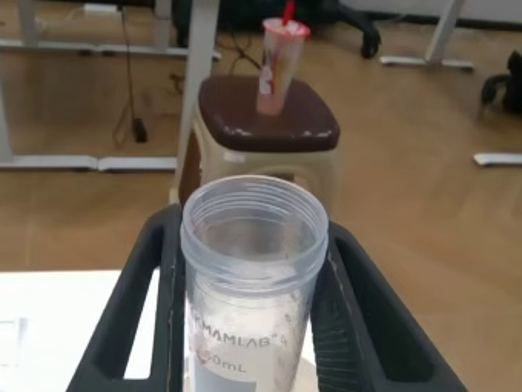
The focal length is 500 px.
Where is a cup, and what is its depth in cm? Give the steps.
Pixel: (287, 34)
Endpoints: (279, 112), (286, 23)
Size in pixels = √((286 - 279)² + (112 - 23)²) = 89 px
Physical size ≈ 17.5 cm
Distance = focal length × physical size / size in pixels = 500 × 17.5 / 89 = 98.3 cm
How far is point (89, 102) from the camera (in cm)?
195.4
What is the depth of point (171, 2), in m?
2.32
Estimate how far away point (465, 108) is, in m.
2.30
